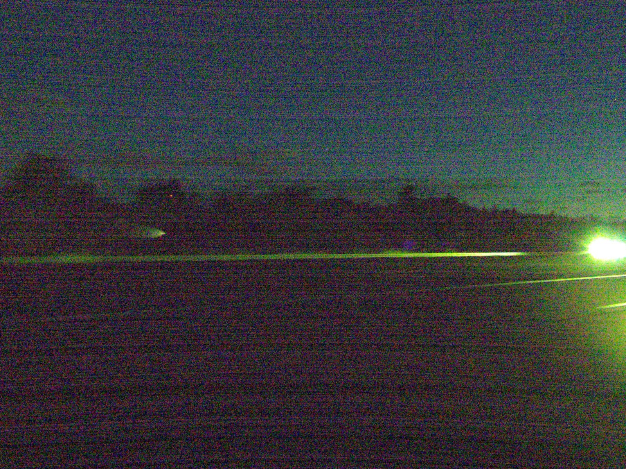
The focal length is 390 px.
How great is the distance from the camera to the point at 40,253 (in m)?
25.2

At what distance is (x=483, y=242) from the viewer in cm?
5007

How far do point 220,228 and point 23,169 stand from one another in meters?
60.5

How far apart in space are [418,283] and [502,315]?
5.15 m

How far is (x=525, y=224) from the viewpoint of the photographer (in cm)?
5597

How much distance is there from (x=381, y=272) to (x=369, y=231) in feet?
91.1

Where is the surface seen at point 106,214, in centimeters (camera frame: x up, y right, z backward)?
(170, -1831, -3388)

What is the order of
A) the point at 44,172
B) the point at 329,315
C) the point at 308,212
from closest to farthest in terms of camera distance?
the point at 329,315
the point at 308,212
the point at 44,172

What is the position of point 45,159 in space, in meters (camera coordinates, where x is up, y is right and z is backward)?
(13.55, -50.39, -71.74)

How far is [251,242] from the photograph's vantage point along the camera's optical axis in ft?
112

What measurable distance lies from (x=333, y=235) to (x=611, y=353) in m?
34.3

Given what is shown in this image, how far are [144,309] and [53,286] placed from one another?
2669 mm

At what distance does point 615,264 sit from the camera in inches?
855

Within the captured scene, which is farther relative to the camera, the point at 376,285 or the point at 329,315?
the point at 376,285

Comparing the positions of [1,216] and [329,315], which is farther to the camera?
[1,216]

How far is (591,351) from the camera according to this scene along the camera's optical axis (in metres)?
5.21

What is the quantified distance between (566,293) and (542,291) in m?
0.55

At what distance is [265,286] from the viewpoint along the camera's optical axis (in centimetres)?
1069

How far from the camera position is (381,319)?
6912 millimetres

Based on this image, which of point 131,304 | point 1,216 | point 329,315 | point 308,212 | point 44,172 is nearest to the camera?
point 329,315

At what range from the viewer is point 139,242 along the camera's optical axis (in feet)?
96.4

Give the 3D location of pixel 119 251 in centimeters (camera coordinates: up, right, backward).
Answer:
(-120, -1411, -2786)

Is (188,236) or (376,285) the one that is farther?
(188,236)
